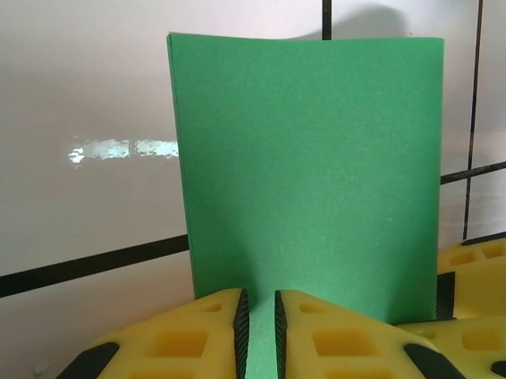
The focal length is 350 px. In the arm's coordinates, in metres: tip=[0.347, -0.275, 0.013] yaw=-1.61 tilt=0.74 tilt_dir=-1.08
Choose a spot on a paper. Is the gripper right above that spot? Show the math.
Paper: at (311, 166)
Spot straight below the gripper: (256, 302)
Gap right in the picture ≈ 0.017 m
Gap up in the picture ≈ 0.037 m
Picture right, in the arm's axes = (cos(yaw), sin(yaw)) = (cos(-1.61), sin(-1.61)) = (-0.039, -0.999)
Picture up, in the arm's axes = (-sin(yaw), cos(yaw)) = (0.999, -0.039)
Move = gap right * picture right + gap up * picture up = 0.017 * (-0.039, -0.999) + 0.037 * (0.999, -0.039) = (0.036, -0.018) m
Goal = tip + move = (0.347, -0.275) + (0.036, -0.018) = (0.383, -0.293) m
Distance to move = sqrt(0.036^2 + (-0.018)^2) = 0.040 m
Lined up (within 0.02 m)? 0.040 >= 0.02, so no
